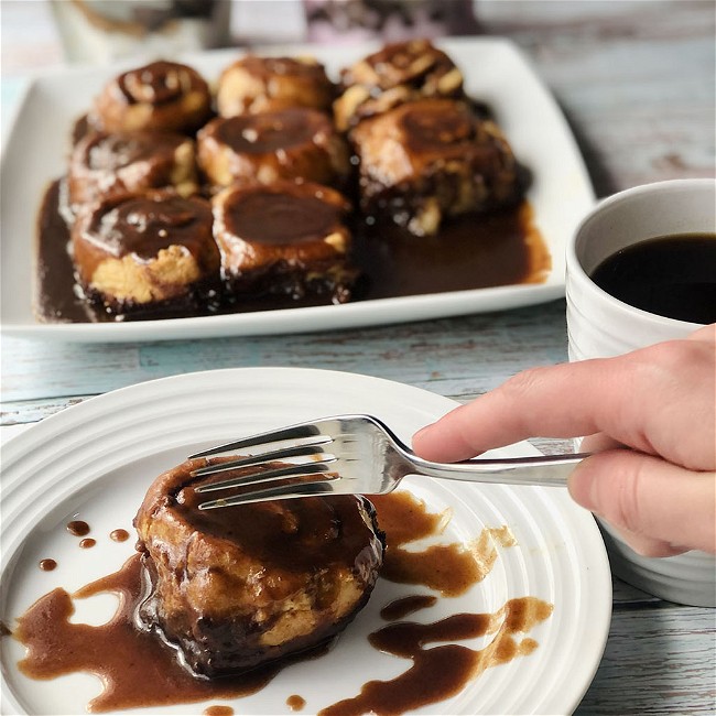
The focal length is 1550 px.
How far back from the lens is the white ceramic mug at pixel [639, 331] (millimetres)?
465
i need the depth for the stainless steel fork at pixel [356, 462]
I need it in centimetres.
46.9
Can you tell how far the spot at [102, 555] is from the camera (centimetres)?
50.5
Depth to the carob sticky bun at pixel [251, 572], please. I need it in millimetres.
453
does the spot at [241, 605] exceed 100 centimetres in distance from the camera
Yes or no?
No
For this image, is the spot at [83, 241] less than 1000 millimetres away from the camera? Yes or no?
Yes
